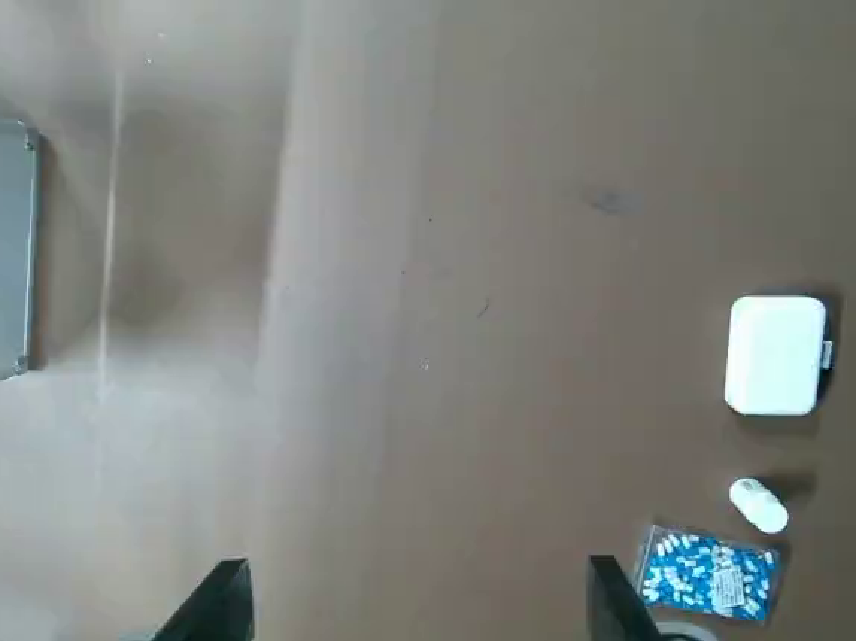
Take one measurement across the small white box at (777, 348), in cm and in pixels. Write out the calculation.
Real size ≈ 10.8 cm
Edge pixels: (777, 295), (777, 415)
Size in pixels = 415 - 295 = 120 px
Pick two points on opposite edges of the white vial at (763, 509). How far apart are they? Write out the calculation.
Real size ≈ 5.9 cm
Edge pixels: (735, 482), (782, 528)
Size in pixels = √((782 - 735)² + (528 - 482)²) = 66 px
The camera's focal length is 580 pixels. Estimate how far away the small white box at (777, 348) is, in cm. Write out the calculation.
Depth = focal length · real size / size in pixels = 580 · 10.8 / 120 = 52.2 cm
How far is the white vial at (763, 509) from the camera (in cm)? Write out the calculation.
Depth = focal length · real size / size in pixels = 580 · 5.9 / 66 = 51.8 cm
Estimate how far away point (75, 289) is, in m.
0.58
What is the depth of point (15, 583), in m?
0.65
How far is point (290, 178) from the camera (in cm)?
54.3
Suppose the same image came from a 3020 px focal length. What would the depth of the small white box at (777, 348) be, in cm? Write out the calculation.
Depth = focal length · real size / size in pixels = 3020 · 10.8 / 120 = 271.8 cm
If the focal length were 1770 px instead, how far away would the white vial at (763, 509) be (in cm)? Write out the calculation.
Depth = focal length · real size / size in pixels = 1770 · 5.9 / 66 = 158.2 cm
